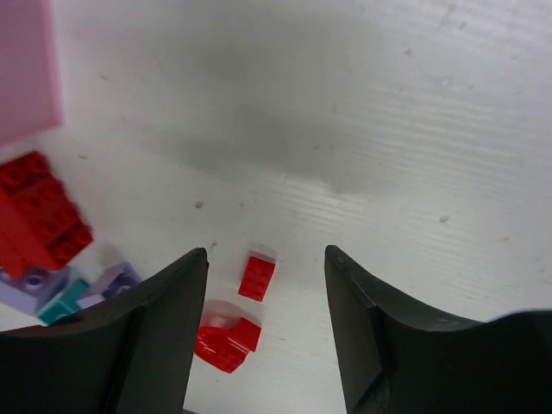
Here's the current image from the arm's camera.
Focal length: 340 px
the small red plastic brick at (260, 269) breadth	1.6 cm
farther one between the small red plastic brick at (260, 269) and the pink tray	The small red plastic brick
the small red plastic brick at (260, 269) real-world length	2.5 cm
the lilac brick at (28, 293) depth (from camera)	20.7 cm
